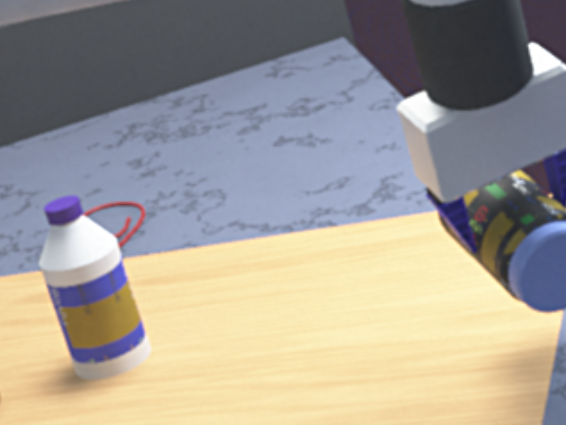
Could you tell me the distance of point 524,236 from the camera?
48.91 inches

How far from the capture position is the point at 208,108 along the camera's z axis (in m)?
2.10

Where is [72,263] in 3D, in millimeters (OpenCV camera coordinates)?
(-169, 41, 1468)

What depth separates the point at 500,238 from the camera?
1253mm

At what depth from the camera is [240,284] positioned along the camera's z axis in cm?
160.8

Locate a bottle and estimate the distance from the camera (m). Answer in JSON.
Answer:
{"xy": [91, 293], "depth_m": 1.476}

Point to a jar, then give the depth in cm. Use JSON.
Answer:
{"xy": [531, 243], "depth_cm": 123.2}

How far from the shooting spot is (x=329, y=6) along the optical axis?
2.19m

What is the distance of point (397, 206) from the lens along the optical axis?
1.68 m

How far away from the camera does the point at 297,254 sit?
1637 mm

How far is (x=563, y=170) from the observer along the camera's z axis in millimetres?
1282
